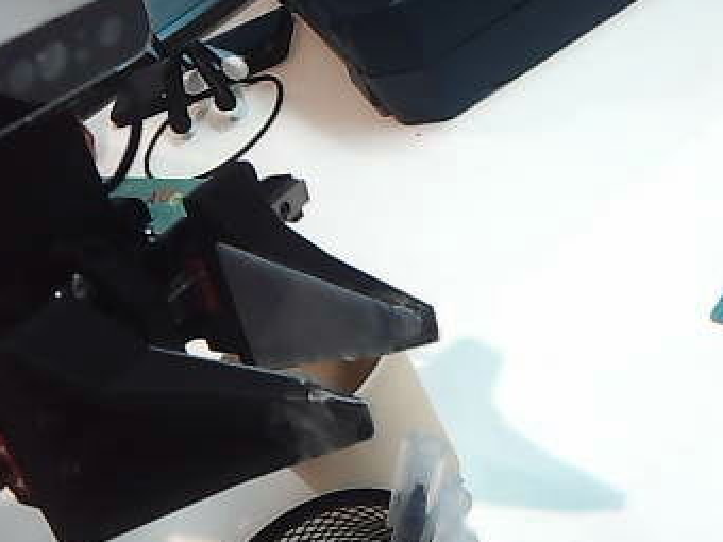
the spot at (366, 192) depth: 59.4 centimeters
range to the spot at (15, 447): 23.2 centimeters
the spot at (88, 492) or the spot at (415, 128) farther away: the spot at (415, 128)
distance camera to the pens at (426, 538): 24.9 centimeters
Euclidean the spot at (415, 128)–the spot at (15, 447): 42.5 centimeters
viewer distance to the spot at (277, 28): 80.3 centimeters
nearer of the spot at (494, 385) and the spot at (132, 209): the spot at (132, 209)
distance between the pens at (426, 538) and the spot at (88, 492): 8.4 centimeters
